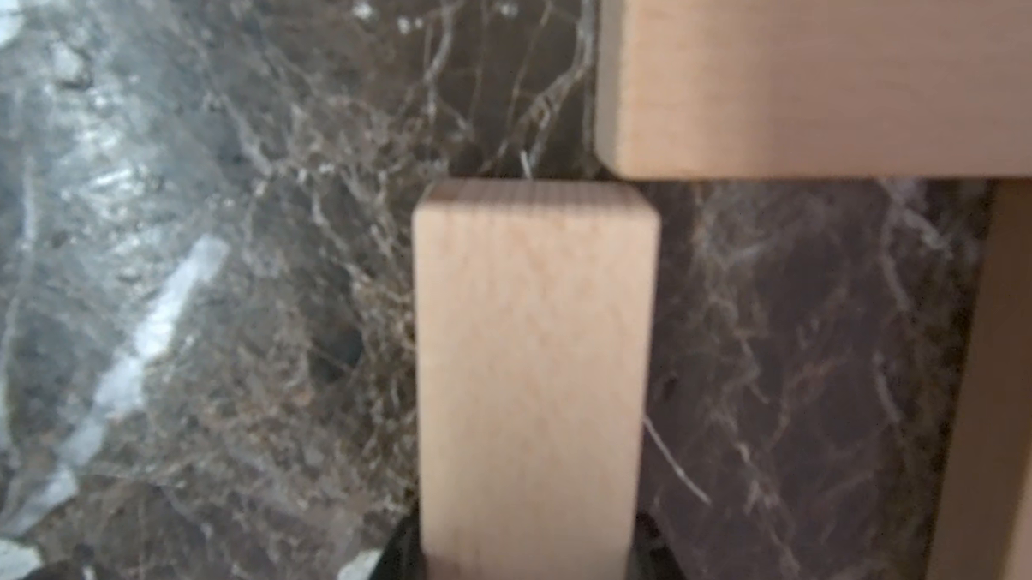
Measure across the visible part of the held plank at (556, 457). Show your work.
True size: about 2.9 cm
Edge pixels: (420, 456), (639, 459)
Apparent size = sqrt((639 - 420)^2 + (459 - 456)^2) = 219 px
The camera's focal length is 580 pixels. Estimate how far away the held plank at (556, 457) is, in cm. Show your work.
Depth = focal length * true size / apparent size = 580 * 2.9 / 219 = 7.7 cm
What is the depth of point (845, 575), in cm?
10.8
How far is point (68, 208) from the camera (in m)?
0.078
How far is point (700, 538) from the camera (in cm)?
10.2
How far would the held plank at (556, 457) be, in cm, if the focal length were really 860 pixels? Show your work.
Depth = focal length * true size / apparent size = 860 * 2.9 / 219 = 11.4 cm
